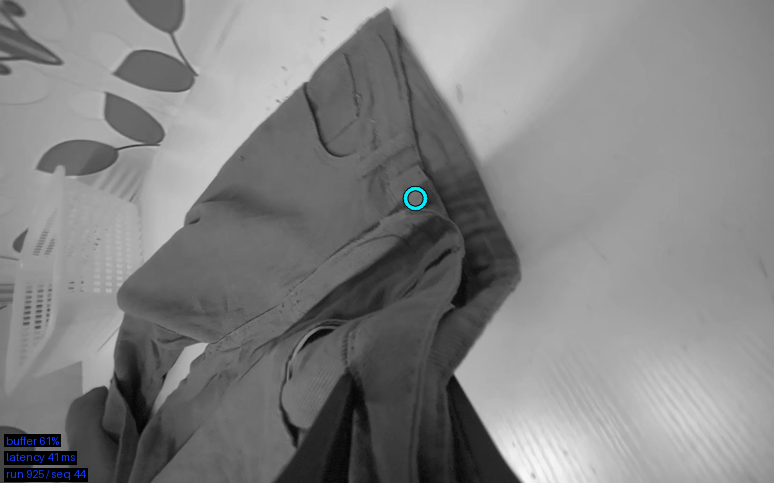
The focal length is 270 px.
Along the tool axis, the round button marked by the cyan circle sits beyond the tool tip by 11.9 cm.
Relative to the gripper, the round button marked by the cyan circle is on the right.
